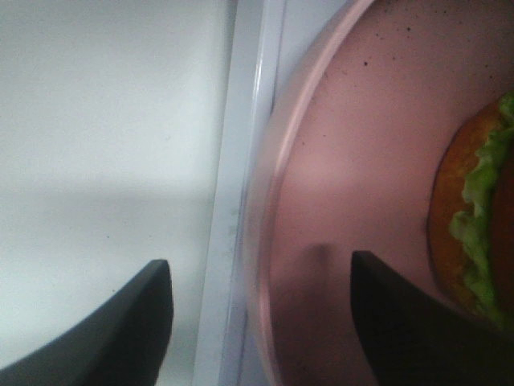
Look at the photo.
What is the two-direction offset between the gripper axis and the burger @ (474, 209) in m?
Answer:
The planar move that aligns the end effector with the burger @ (474, 209) is 0.072 m to the right and 0.017 m up.
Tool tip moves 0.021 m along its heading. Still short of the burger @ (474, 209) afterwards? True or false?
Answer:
True.
